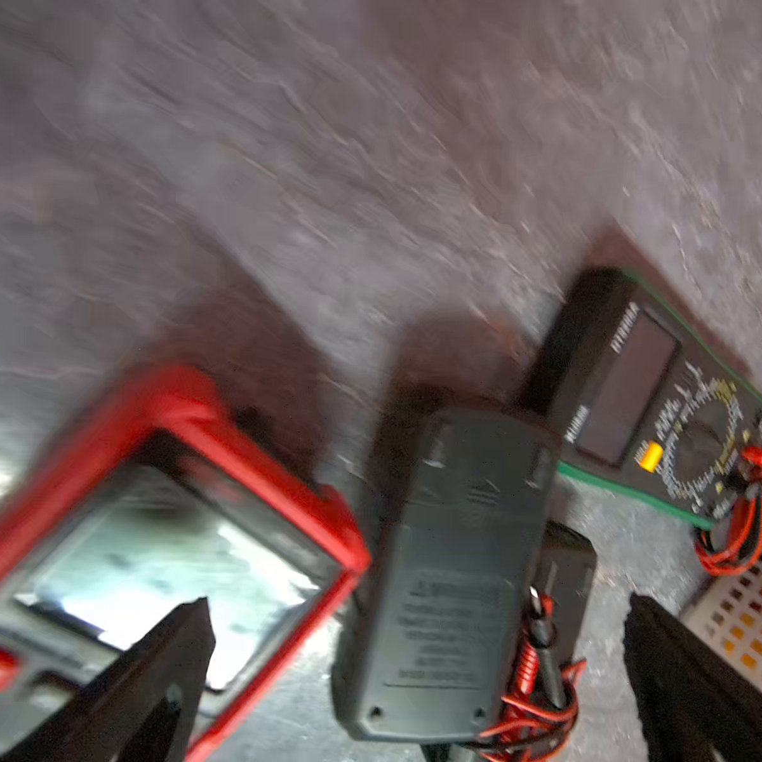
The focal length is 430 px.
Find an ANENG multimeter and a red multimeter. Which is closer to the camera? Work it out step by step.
ANENG multimeter: pixel (654, 414), depth ≈ 20.2 cm
Red multimeter: pixel (159, 517), depth ≈ 10.2 cm
Comparison: 10.2 < 20.2
Closer: red multimeter
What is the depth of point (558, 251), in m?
0.190
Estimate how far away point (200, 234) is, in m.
0.132
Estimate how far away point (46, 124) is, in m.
0.112
